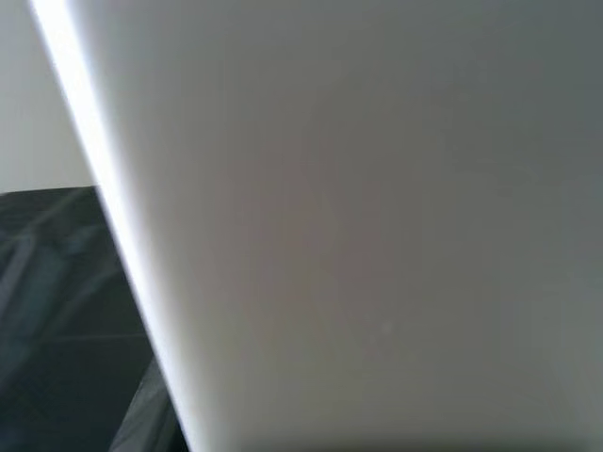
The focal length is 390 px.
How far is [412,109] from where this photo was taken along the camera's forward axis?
36mm

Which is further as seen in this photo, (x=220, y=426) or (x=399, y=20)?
(x=220, y=426)

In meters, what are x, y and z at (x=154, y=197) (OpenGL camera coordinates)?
(-0.017, 0.003, -0.044)

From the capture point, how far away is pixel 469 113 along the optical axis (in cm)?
3.6

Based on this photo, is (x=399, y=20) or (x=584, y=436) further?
(x=584, y=436)

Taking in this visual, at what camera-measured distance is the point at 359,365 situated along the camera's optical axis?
0.170ft

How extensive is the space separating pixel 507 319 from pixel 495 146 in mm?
22

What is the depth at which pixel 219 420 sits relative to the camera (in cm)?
5.9

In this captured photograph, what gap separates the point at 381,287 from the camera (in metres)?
0.046

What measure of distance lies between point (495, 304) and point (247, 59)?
0.039m

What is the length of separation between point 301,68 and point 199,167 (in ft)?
0.049

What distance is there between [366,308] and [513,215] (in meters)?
0.020

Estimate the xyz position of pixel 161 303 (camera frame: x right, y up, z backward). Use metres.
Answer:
(-0.019, -0.010, -0.050)

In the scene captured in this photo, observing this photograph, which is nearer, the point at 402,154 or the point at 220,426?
the point at 402,154

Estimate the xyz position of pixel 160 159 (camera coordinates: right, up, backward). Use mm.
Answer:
(-16, 7, -42)

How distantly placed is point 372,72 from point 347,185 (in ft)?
0.037

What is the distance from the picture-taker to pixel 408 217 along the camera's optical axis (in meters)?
0.041

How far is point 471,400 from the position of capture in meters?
0.053

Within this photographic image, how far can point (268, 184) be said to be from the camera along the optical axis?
4.1 cm

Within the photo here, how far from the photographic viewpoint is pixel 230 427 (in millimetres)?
59
